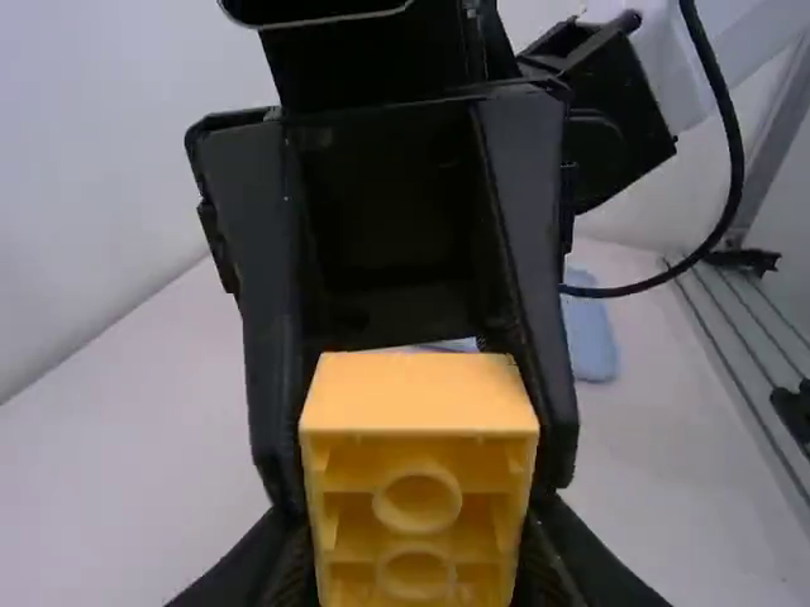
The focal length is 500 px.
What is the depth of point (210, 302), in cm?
58.1
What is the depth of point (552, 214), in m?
0.089
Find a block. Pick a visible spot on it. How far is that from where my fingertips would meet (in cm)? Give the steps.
Where the fingertips would meet: at (418, 487), depth ≈ 9.5 cm
Block: at (418, 469), depth ≈ 6.7 cm
Forward = object depth - fingertip depth = 6.7 - 9.5 = -2.8 cm
Right of the fingertips ≈ 0.0 cm
Down from the fingertips ≈ -1.3 cm
Straight-line distance = √(forward² + right² + down²) = √((-2.8)² + 0.0² + (-1.3)²) = 3.1 cm
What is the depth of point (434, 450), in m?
0.067
